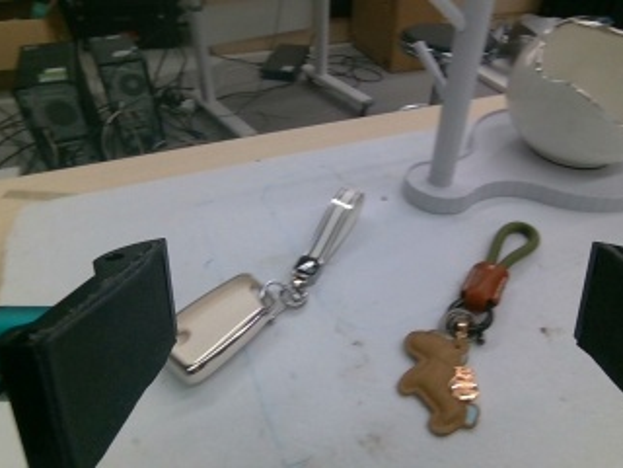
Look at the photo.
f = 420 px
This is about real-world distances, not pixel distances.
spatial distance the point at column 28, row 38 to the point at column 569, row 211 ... 233.1 cm.
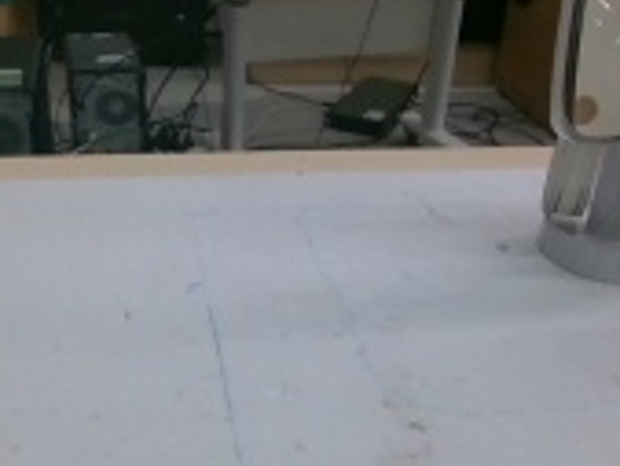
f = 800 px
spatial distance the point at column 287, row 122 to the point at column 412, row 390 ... 217.2 cm.
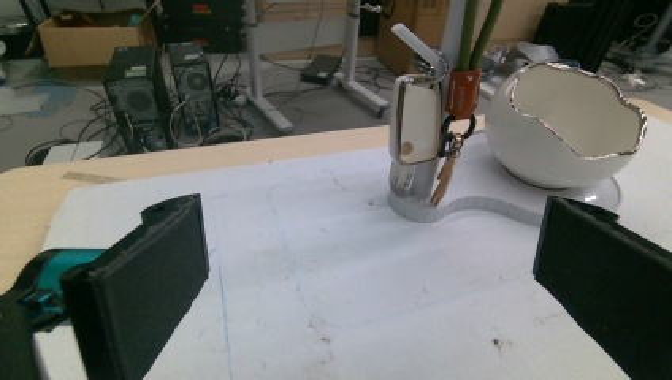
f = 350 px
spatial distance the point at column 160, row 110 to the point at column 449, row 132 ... 140.6 cm.
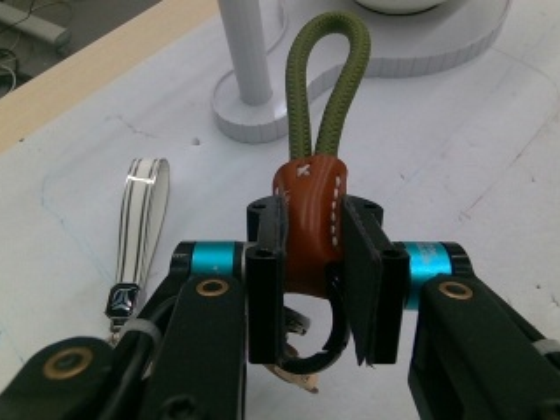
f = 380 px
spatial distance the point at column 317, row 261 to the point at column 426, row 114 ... 18.7 cm.
